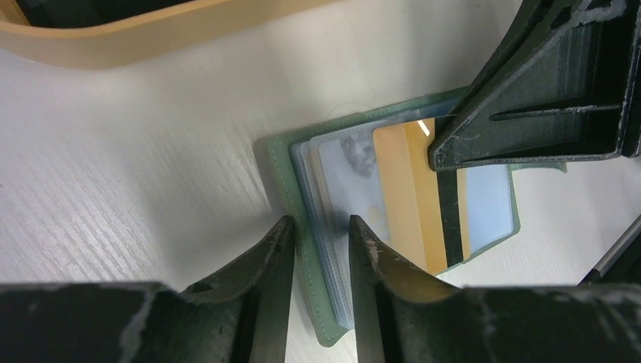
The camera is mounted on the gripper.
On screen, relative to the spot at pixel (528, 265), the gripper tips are higher.
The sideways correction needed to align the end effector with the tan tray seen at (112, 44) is 6.3 cm to the left.
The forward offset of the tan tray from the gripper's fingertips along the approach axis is 1.5 cm.
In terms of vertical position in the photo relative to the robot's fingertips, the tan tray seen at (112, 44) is further up.
